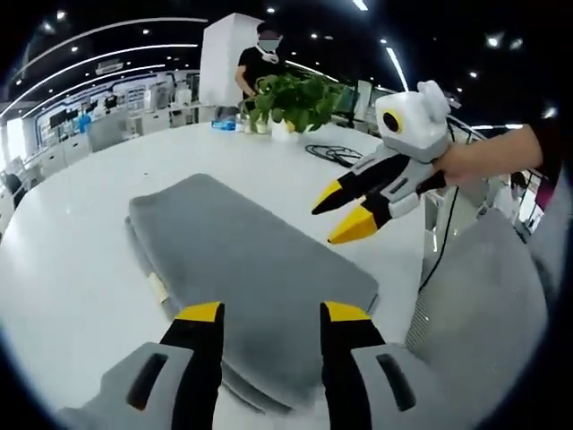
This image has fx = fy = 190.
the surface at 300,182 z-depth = 0.42 metres.
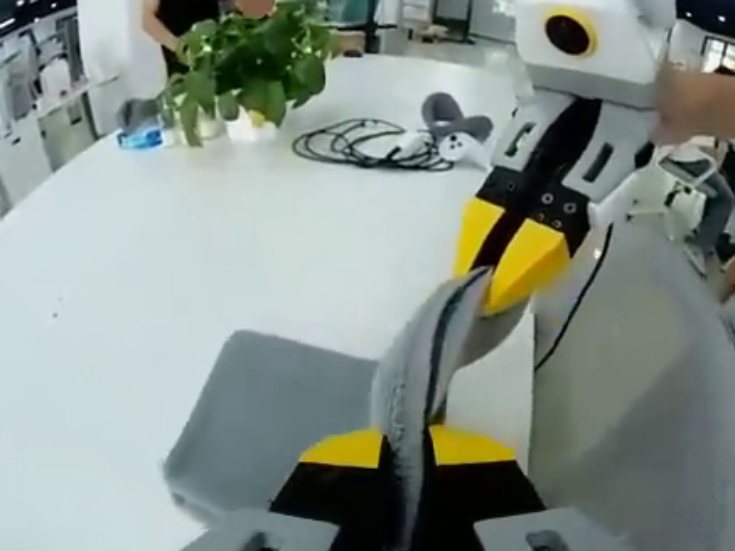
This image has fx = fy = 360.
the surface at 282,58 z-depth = 0.55 metres.
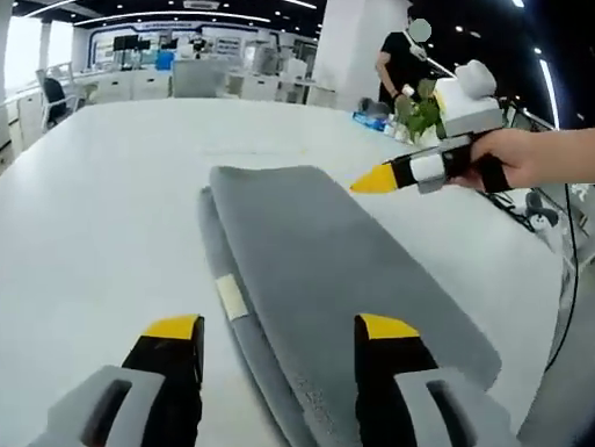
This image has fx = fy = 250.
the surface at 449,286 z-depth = 0.24 metres.
